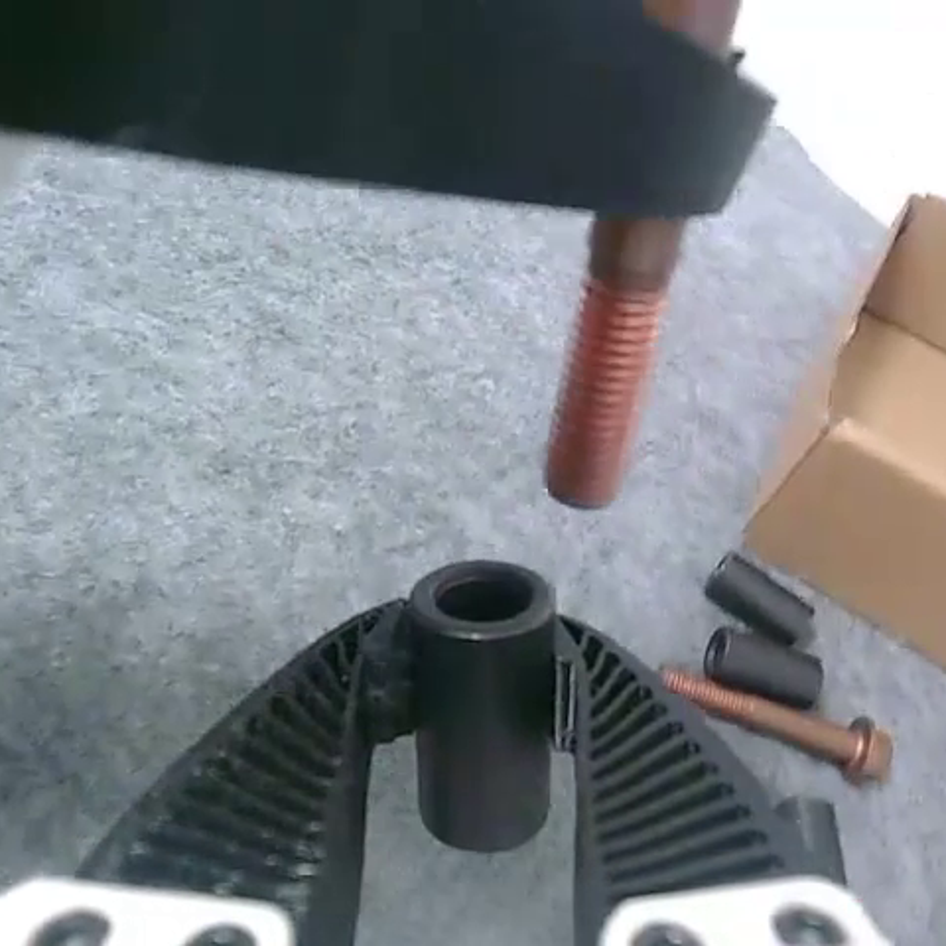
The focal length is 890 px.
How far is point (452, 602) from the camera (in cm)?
12.7
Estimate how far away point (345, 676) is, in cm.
11.1
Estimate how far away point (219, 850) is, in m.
0.082
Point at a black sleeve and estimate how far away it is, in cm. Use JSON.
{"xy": [481, 712], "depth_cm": 11.7}
